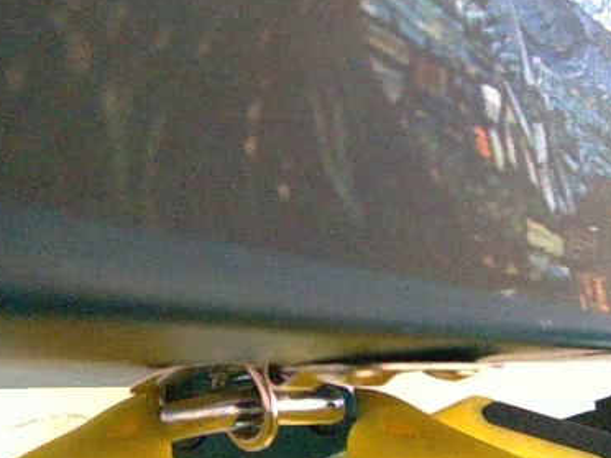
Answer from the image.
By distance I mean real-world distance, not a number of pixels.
**How far apart, point to point, are pixel (519, 411) and pixel (73, 281)?**
About 12.5 cm

**In this picture, how far from the camera is pixel (330, 253)?**
About 4.8 cm

**Tell me the distance between pixel (94, 425) and pixel (188, 86).**
About 5.4 cm

